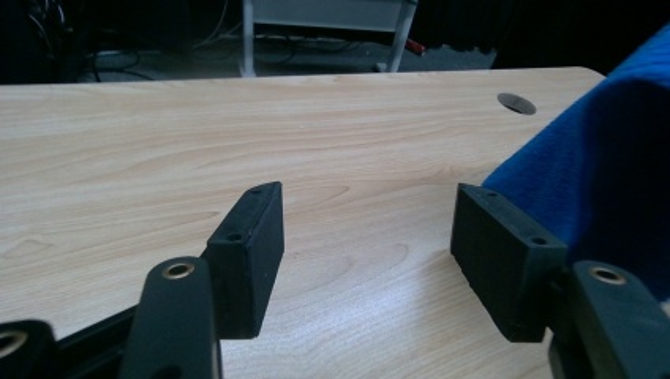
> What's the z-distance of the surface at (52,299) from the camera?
17.7 cm
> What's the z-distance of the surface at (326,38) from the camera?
201.7 cm
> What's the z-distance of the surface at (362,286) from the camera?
21.1 cm
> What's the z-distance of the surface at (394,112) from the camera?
36.3 cm
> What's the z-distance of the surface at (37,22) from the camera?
113.0 cm
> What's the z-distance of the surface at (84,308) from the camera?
17.6 cm
